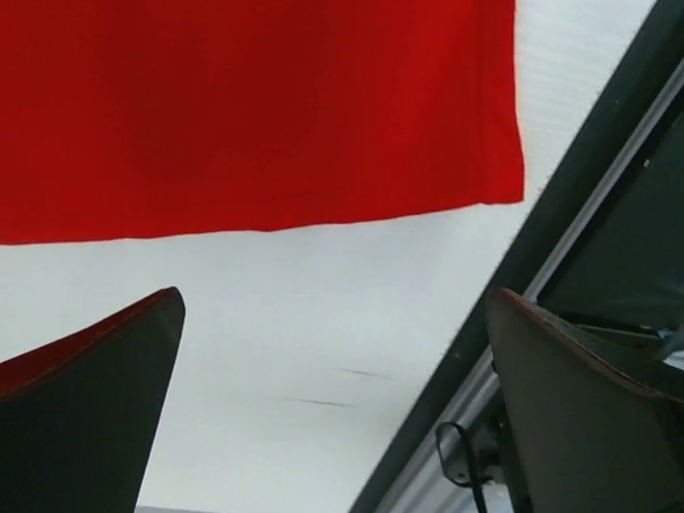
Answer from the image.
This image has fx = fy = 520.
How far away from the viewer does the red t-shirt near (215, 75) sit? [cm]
About 20.3 cm.
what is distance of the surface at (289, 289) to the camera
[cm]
About 28.7 cm.
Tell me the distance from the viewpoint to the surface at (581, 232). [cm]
About 26.8 cm.
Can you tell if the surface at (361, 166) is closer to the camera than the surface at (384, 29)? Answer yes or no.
No.
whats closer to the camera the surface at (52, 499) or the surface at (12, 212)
The surface at (52, 499).
